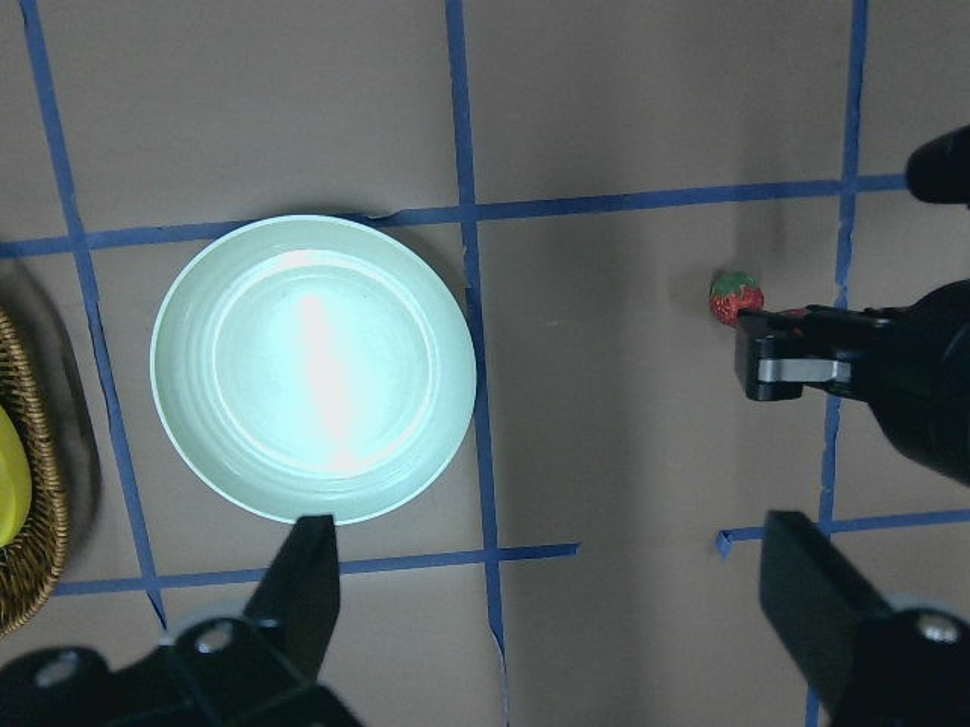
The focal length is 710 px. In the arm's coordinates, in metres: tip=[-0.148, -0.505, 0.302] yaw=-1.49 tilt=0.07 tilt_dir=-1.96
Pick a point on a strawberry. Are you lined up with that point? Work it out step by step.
Strawberry: at (735, 291)
Where the gripper would land: (497, 311)
Offset right in the image ≈ 0.145 m
Offset up in the image ≈ 0.013 m
Image right, in the arm's axes = (cos(yaw), sin(yaw)) = (cos(-1.49), sin(-1.49)) = (0.081, -0.997)
Image up, in the arm's axes = (-sin(yaw), cos(yaw)) = (0.997, 0.081)
Move = offset right * image right + offset up * image up = 0.145 * (0.081, -0.997) + 0.013 * (0.997, 0.081) = (0.025, -0.144) m
Goal = tip + move = (-0.148, -0.505) + (0.025, -0.144) = (-0.123, -0.649) m
Length of the move = sqrt(0.025^2 + (-0.144)^2) = 0.146 m
Lined up (within 0.02 m)? 0.146 >= 0.02, so no
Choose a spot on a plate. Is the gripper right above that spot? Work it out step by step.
Plate: at (314, 356)
Where the gripper would land: (497, 311)
Offset right in the image ≈ -0.116 m
Offset up in the image ≈ -0.025 m
Image right, in the arm's axes = (cos(yaw), sin(yaw)) = (cos(-1.49), sin(-1.49)) = (0.081, -0.997)
Image up, in the arm's axes = (-sin(yaw), cos(yaw)) = (0.997, 0.081)
Move = offset right * image right + offset up * image up = -0.116 * (0.081, -0.997) + (-0.025) * (0.997, 0.081) = (-0.034, 0.114) m
Goal = tip + move = (-0.148, -0.505) + (-0.034, 0.114) = (-0.182, -0.391) m
Length of the move = sqrt((-0.034)^2 + 0.114^2) = 0.119 m
Lined up (within 0.02 m)? 0.119 >= 0.02, so no
